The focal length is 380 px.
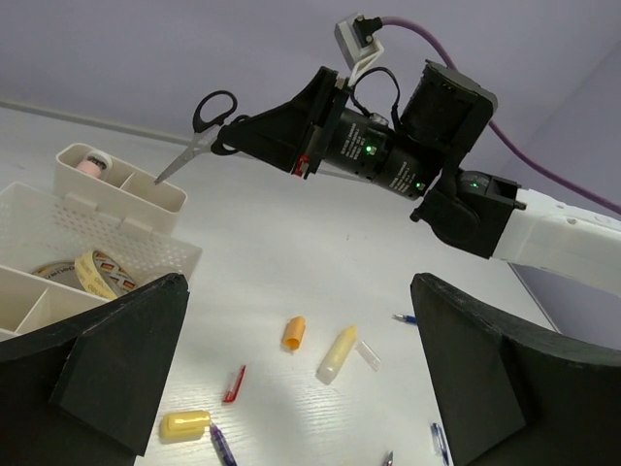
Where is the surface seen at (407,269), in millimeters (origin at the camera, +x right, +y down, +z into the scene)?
(178, 58, 722)

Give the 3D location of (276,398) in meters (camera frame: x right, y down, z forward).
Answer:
(-0.044, 0.188, 0.445)

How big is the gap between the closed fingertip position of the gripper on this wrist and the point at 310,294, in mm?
433

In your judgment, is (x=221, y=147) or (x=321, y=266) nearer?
(x=221, y=147)

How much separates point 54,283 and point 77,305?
0.076 ft

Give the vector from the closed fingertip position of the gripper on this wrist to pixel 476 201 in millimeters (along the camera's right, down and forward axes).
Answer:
(145, -48, 171)

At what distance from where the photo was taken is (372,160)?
1.144 feet

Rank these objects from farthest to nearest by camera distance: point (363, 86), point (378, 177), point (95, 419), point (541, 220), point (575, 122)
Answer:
point (575, 122) > point (363, 86) > point (378, 177) > point (541, 220) > point (95, 419)

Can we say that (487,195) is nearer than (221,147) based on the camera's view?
Yes

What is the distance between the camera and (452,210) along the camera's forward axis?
33.0 centimetres

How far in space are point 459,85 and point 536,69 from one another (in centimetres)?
68.8

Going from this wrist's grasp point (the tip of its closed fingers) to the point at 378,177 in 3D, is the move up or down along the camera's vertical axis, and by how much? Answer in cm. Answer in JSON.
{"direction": "up", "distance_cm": 7.4}

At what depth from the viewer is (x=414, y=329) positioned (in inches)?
24.42

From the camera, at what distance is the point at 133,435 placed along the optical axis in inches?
4.22

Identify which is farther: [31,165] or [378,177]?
[31,165]

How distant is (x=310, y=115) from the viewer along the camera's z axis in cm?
34.0

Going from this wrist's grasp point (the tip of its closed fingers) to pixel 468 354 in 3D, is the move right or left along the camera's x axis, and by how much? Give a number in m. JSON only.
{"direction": "right", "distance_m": 0.046}

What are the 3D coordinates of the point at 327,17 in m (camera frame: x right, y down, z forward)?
(0.024, -0.375, 0.640)

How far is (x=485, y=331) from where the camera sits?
8.8 centimetres

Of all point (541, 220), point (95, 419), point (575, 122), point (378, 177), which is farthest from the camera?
point (575, 122)

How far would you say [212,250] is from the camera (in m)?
0.557

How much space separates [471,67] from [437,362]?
81.1cm

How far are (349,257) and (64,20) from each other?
1.884ft

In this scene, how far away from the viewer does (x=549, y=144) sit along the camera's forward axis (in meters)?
0.915

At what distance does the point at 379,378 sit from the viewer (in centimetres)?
52.7

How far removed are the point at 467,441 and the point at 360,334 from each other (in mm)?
475

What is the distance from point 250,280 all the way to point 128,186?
0.699 feet
